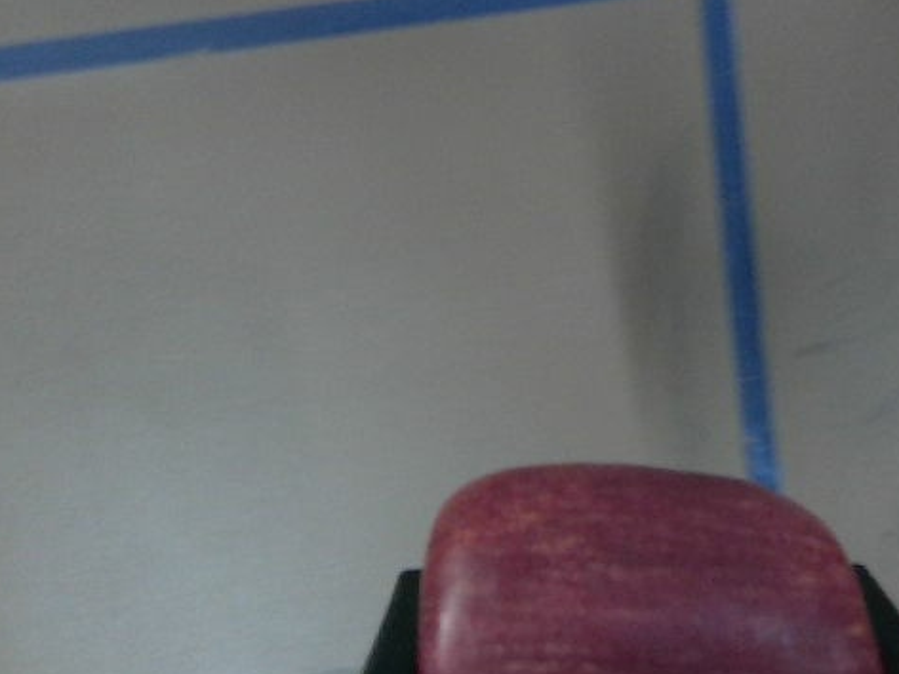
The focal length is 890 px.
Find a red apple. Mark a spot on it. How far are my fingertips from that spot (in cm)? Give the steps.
Where the fingertips would meet: at (630, 608), depth ≈ 16.0 cm
Red apple: at (610, 604), depth ≈ 13.1 cm
Ahead = object depth − fingertip depth = 13.1 − 16.0 = -2.9 cm
Right of the fingertips ≈ -0.5 cm
Down from the fingertips ≈ -1.1 cm
Total distance = √(ahead² + right² + down²) = √((-2.9)² + (-0.5)² + (-1.1)²) = 3.1 cm
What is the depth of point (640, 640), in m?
0.128
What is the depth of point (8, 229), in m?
0.265
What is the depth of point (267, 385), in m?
0.273
